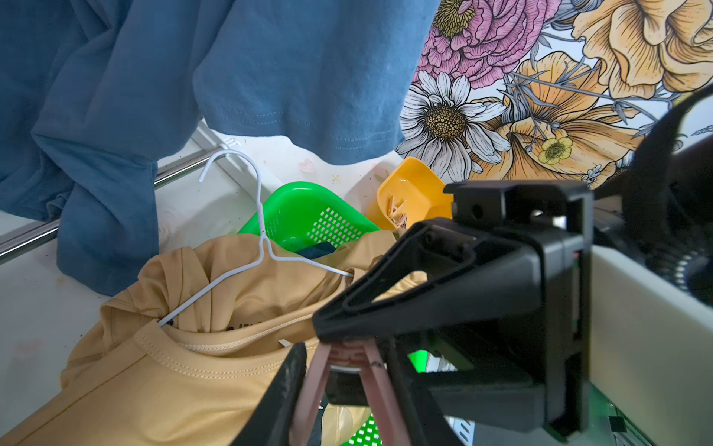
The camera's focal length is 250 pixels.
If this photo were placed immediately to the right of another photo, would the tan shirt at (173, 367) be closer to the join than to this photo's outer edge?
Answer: Yes.
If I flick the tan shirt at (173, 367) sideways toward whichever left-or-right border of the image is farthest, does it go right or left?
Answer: Right.
